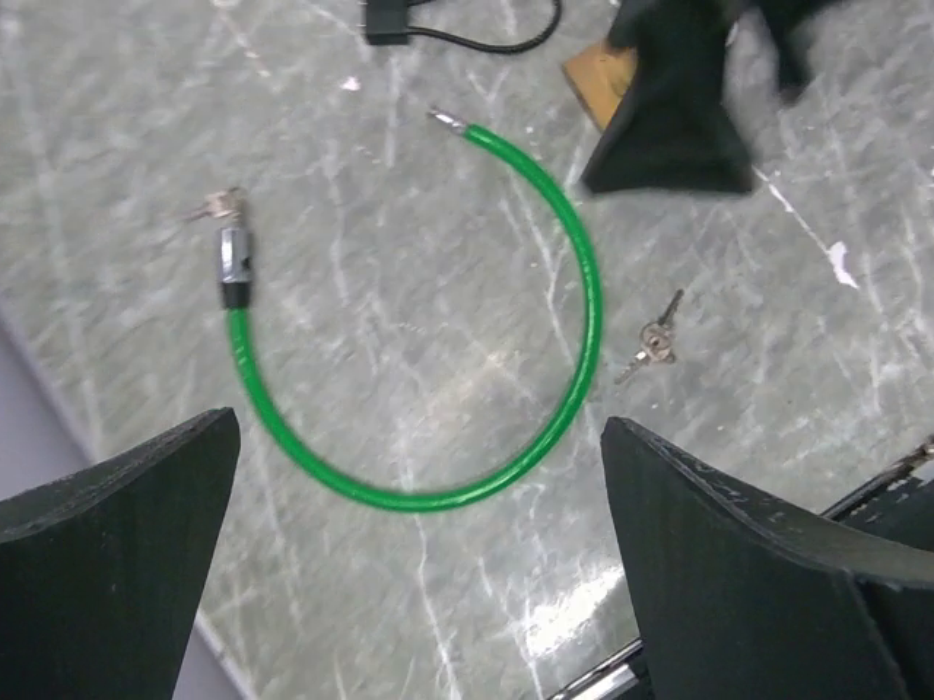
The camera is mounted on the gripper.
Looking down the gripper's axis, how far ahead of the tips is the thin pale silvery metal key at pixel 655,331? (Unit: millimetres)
200 mm

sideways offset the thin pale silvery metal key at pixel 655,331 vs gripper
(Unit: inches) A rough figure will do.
right 6 in

